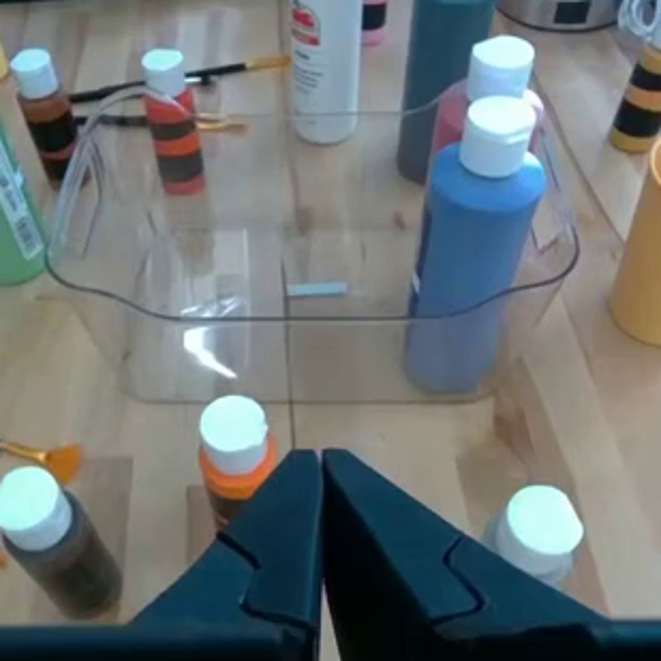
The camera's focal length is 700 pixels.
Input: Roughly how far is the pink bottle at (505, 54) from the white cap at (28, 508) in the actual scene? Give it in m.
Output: Close to 0.277 m.
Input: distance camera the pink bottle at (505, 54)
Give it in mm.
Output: That's 305 mm.
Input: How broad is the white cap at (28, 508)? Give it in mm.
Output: Around 32 mm across.
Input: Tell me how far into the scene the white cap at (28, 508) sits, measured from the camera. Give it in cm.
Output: Roughly 26.2 cm.
